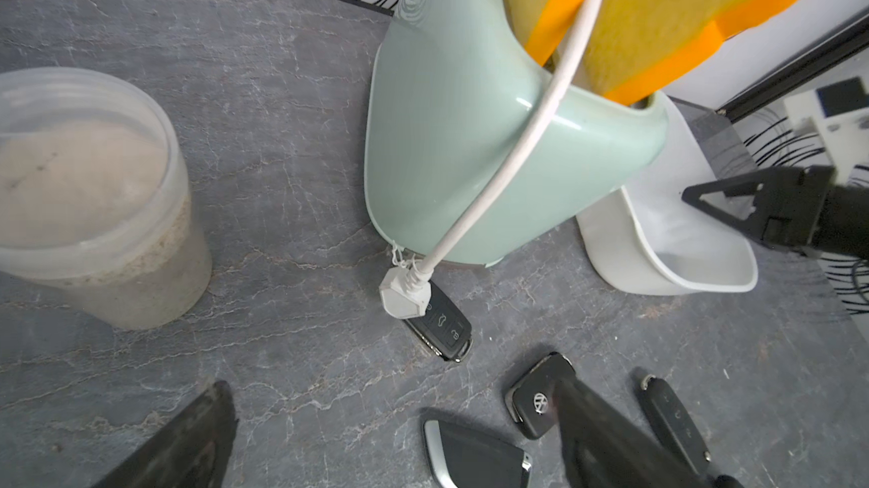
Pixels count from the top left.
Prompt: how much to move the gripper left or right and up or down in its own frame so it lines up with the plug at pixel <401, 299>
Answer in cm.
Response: The alignment correction needed for the plug at pixel <401, 299> in the gripper's frame is 0.5 centimetres to the right and 5.7 centimetres down.

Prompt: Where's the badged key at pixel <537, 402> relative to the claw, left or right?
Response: From the hand's current position, the badged key at pixel <537, 402> is to the right.

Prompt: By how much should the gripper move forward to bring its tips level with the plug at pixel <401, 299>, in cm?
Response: Along where the gripper points, the separation between its tips and the plug at pixel <401, 299> is 10.0 centimetres.

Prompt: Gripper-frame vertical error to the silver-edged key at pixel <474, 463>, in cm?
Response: The up/down move of the end effector in its own frame that lines it up with the silver-edged key at pixel <474, 463> is 14.6 centimetres down.

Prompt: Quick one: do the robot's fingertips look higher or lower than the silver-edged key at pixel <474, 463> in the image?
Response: The robot's fingertips are higher in the image.

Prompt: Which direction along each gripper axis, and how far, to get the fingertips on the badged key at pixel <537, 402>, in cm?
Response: The TCP reaches the badged key at pixel <537, 402> after a tool-frame translation of 10.3 centimetres to the right, 14.1 centimetres down and 9.4 centimetres forward.

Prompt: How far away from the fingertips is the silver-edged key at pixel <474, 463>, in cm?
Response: The distance from the fingertips to the silver-edged key at pixel <474, 463> is 16.6 centimetres.

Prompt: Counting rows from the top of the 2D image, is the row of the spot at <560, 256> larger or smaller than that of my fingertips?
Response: The row number is smaller for the spot at <560, 256>.

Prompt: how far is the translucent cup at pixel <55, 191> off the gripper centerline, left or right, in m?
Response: Seen from the wrist camera, the translucent cup at pixel <55, 191> is offset from the fingertips by 0.102 metres to the left.

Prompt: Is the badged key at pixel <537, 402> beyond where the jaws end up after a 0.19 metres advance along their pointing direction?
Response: no

